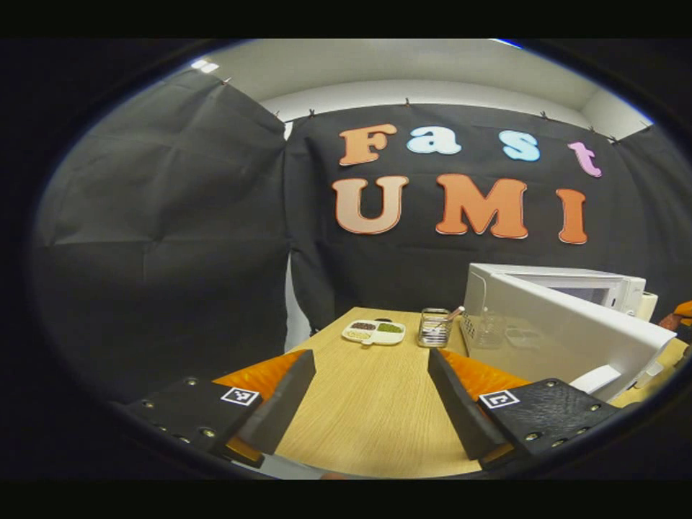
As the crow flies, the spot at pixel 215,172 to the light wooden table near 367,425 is 37 in.
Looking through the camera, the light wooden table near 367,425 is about 10 in away.
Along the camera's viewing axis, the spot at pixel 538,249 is 27 in out.
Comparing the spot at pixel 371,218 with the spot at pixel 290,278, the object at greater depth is the spot at pixel 290,278.
